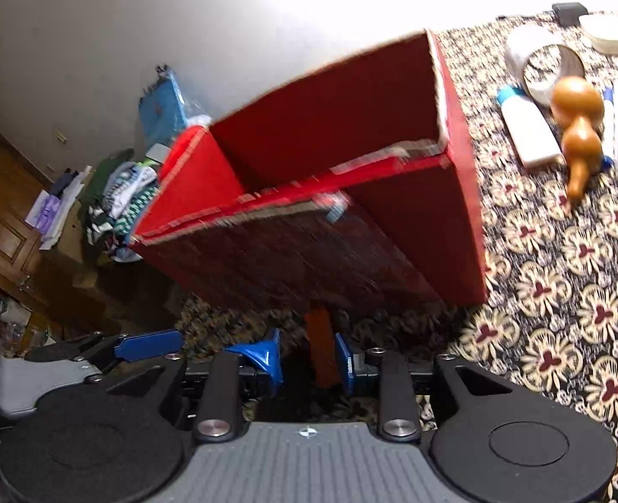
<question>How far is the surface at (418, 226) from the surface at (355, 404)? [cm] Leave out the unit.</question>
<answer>12.9</answer>
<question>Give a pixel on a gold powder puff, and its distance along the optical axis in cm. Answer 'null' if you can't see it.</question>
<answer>null</answer>
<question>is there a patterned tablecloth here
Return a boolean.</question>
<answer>True</answer>
